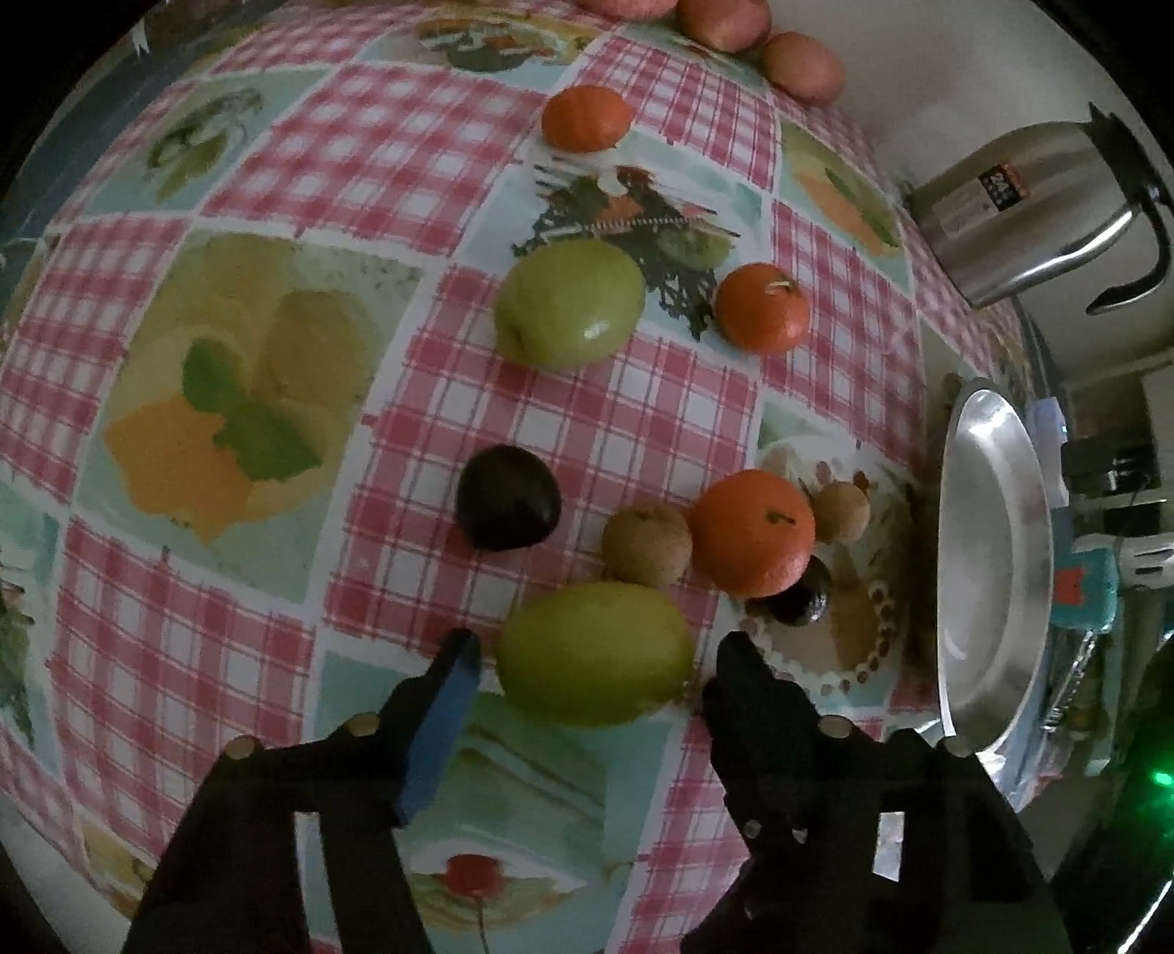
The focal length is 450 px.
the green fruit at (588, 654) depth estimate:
4.0 inches
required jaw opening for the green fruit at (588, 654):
1.9 inches
